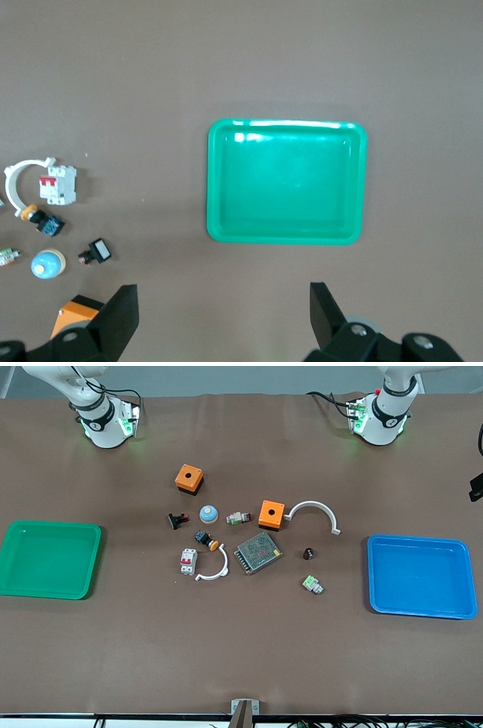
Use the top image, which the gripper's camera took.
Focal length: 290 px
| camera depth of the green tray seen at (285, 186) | 644 mm. |
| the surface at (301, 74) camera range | 619 mm. |
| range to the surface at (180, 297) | 671 mm. |
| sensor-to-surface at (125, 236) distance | 658 mm. |
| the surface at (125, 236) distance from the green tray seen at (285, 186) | 377 mm. |
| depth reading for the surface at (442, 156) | 633 mm. |
